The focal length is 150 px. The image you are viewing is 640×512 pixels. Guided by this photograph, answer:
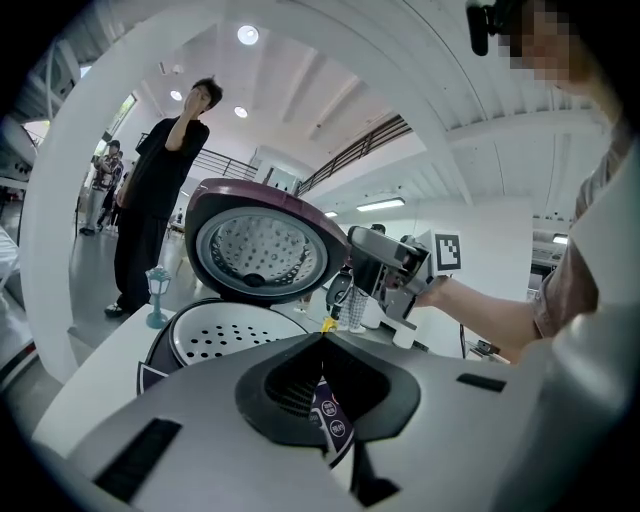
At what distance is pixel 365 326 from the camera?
249.3 cm

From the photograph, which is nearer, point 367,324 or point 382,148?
point 382,148

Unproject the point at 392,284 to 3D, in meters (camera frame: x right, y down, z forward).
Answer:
(0.113, 0.040, 0.219)

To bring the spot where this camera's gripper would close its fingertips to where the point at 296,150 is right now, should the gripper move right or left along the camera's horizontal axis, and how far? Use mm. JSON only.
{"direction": "left", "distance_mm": 1064}

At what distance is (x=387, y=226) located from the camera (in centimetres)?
324.8

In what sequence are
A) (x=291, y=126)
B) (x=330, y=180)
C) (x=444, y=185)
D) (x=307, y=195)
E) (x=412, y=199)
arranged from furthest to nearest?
(x=291, y=126) > (x=307, y=195) > (x=330, y=180) > (x=412, y=199) > (x=444, y=185)

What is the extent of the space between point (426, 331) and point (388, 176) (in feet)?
8.441

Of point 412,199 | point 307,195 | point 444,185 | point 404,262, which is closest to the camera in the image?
point 404,262

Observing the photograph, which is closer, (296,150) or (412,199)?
(412,199)

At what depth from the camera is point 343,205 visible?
13.881ft

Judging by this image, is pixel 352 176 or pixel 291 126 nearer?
pixel 352 176

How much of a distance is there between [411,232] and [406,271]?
307.2cm

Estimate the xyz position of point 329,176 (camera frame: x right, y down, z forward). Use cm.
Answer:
(26.5, -219.3, 372.4)

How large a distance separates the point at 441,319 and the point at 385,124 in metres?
3.634

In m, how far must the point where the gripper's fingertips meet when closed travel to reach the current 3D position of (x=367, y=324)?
2.745

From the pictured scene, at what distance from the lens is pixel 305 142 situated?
6.001 metres

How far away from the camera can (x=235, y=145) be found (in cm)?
501.5

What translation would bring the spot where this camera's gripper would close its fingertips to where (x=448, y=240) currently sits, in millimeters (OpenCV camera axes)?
(176, -80, 67)

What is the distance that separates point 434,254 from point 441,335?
102.82 inches

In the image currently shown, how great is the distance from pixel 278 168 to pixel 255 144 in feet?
4.931

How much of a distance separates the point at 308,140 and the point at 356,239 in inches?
316.49

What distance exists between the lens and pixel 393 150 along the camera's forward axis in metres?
1.786

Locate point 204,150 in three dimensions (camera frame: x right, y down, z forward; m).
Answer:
(-4.568, -4.314, 4.373)

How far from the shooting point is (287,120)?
17.033 feet

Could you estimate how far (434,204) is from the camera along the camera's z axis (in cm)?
236.6

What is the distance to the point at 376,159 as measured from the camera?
2077 millimetres

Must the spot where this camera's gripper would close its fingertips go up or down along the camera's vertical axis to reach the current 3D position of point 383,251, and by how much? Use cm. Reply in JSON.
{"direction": "up", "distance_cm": 6.3}
